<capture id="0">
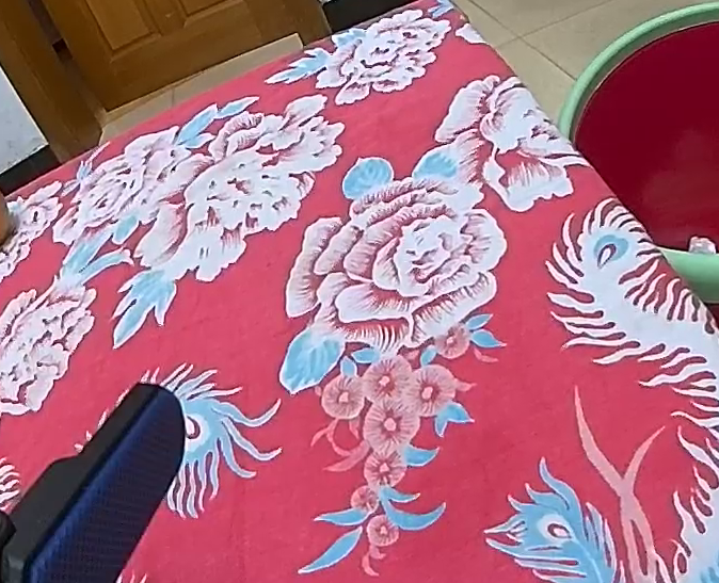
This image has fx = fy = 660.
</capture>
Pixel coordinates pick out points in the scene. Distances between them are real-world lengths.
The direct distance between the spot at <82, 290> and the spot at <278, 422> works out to 21.0 cm.
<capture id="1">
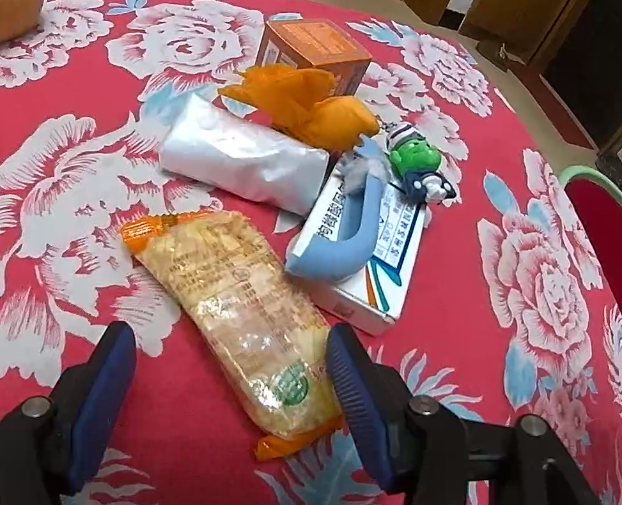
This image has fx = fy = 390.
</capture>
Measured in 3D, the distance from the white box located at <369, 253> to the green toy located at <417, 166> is 6.4 cm.
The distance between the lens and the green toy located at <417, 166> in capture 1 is 18.0 cm.
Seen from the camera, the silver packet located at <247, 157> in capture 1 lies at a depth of 15.7 cm.
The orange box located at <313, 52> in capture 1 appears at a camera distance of 18.3 cm.
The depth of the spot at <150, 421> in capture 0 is 10.7 cm.
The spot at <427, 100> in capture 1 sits 28.4 cm from the camera.
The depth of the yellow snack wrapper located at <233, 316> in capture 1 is 12.6 cm.
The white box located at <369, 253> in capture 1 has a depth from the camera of 14.0 cm.
